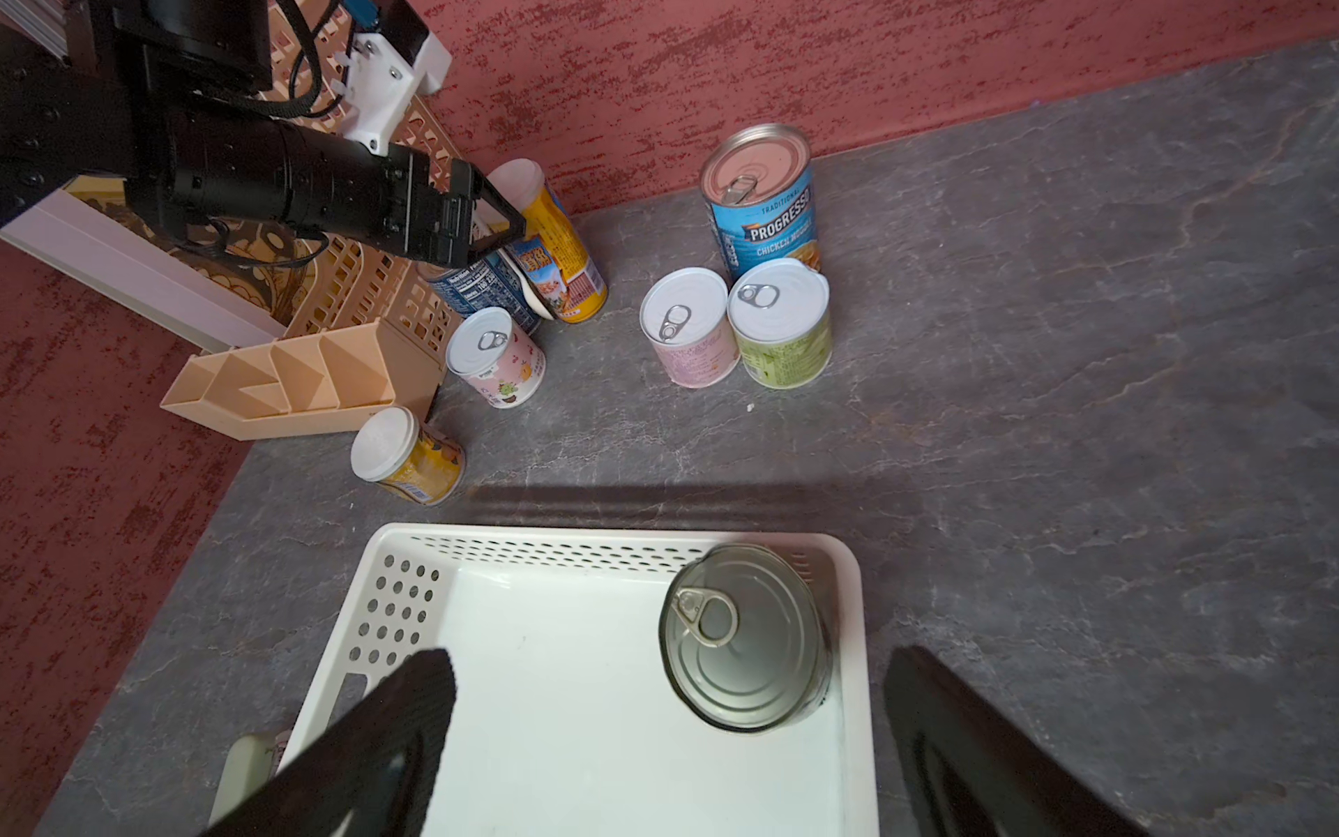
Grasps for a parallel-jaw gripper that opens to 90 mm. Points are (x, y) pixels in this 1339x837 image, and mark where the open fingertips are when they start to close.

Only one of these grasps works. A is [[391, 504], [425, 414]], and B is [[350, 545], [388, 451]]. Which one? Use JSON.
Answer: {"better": "A", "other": "finger_hits_object"}

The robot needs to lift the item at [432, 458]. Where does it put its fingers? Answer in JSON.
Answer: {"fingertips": [[377, 499], [434, 414]]}

